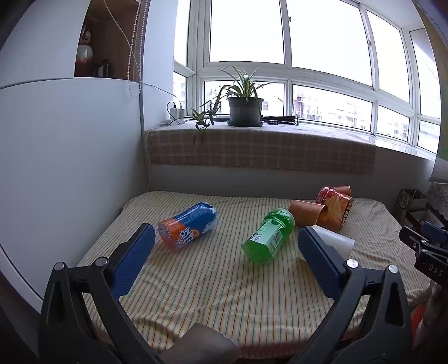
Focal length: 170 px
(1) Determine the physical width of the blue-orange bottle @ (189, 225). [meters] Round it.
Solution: 0.06 m, roughly.
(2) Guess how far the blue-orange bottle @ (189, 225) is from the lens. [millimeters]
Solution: Around 311 mm.
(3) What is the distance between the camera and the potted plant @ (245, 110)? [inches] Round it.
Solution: About 24 in from the camera.
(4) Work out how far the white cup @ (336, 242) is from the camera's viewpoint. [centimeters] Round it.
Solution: Maybe 23 cm.
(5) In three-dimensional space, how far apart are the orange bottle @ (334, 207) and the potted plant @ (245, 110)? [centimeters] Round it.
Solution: It's about 45 cm.
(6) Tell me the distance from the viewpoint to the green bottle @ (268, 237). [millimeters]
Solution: The camera is 274 mm from the green bottle @ (268, 237).
